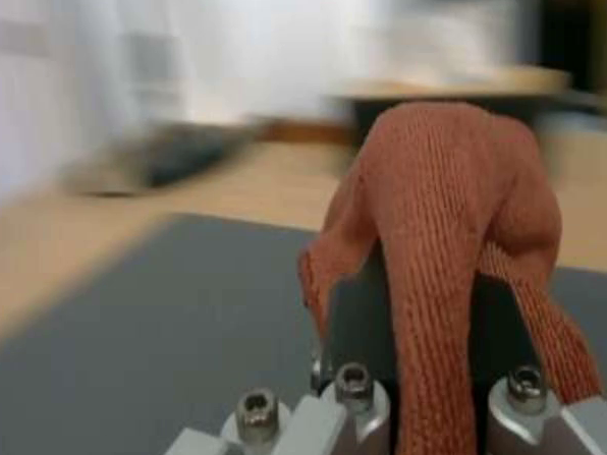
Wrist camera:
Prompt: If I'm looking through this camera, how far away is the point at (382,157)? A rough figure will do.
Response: about 12 cm

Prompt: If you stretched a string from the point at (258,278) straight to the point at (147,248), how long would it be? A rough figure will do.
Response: about 17 cm

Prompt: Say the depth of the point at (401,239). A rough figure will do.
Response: about 11 cm

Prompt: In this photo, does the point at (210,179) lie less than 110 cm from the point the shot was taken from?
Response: yes

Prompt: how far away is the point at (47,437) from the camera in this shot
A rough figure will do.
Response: about 37 cm

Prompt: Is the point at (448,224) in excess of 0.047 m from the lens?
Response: yes

